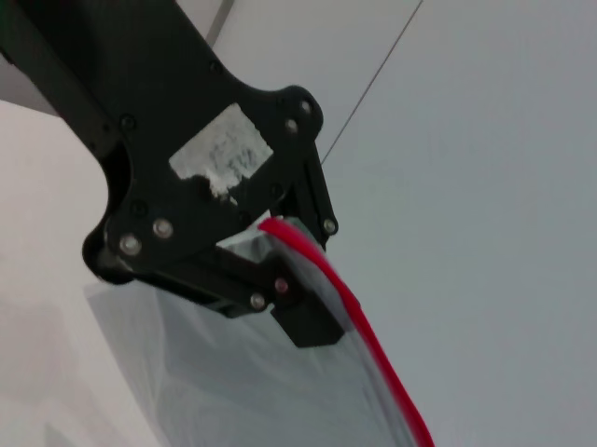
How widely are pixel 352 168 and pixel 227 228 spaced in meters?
0.299

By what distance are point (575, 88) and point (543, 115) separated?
20 millimetres

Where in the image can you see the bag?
[262, 382]

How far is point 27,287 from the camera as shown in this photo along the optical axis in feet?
0.959

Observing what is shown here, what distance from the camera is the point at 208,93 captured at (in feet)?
0.365

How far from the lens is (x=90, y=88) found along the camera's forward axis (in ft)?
0.330

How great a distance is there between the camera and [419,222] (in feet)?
1.149

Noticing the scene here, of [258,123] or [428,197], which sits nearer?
[258,123]

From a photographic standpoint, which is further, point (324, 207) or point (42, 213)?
point (42, 213)

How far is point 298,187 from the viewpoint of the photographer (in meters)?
0.122

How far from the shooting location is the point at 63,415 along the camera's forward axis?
251mm

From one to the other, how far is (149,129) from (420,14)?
0.309 meters

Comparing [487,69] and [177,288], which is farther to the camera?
[487,69]

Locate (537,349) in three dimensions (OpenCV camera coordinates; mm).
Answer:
(121, 65, 296)

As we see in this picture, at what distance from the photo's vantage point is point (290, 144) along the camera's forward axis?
11.9cm

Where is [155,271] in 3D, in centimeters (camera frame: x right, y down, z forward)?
(-2.7, 0.8, 10.0)

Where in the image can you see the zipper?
(373, 345)

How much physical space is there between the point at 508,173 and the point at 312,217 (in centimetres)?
21.9

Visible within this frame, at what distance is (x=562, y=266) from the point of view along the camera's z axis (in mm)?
288
